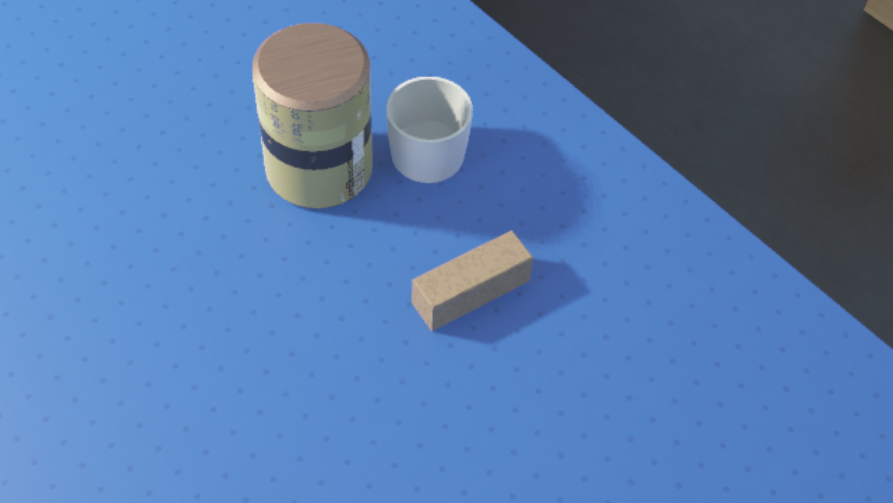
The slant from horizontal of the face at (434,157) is 87 degrees.
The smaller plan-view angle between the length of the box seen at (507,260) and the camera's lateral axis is 32 degrees.
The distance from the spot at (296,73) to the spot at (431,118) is 141 mm.
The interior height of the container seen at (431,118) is 41 mm.
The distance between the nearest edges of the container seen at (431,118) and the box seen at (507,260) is 72 mm.
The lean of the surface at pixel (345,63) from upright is 90 degrees.
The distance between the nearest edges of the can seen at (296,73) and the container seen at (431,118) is 11 mm.
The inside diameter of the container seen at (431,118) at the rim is 53 mm.
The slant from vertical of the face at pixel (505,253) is 90 degrees.
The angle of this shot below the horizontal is 56 degrees.
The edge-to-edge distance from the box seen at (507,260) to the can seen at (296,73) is 90 mm.
